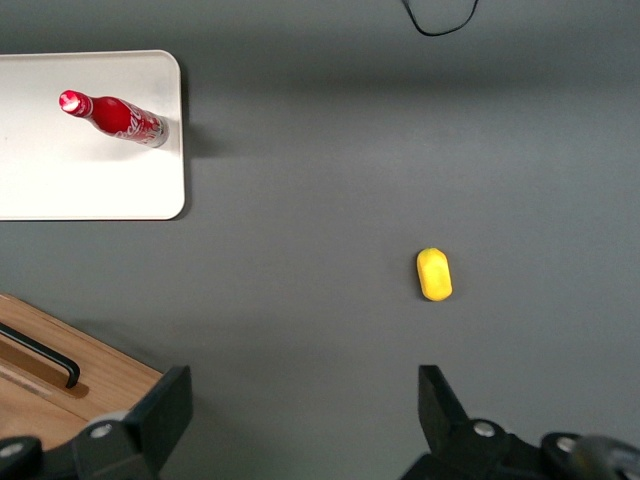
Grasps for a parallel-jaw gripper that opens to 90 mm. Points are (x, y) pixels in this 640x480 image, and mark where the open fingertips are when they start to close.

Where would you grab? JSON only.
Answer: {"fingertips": [[72, 132], [109, 90]]}

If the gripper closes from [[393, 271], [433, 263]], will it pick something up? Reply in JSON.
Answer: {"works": false, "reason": "finger_hits_object"}

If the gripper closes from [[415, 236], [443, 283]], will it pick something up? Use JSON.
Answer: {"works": false, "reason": "finger_hits_object"}

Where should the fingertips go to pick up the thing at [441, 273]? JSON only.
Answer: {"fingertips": [[411, 277], [451, 269]]}

